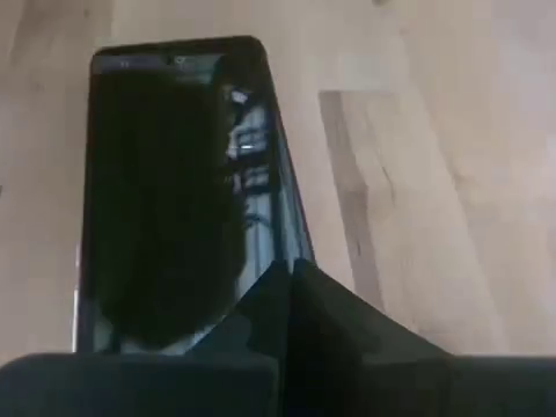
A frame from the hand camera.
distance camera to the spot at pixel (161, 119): 13.1 cm
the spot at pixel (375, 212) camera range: 13.6 cm
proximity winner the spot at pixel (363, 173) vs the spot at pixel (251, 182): The spot at pixel (251, 182)
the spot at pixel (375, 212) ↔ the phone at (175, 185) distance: 7.0 cm
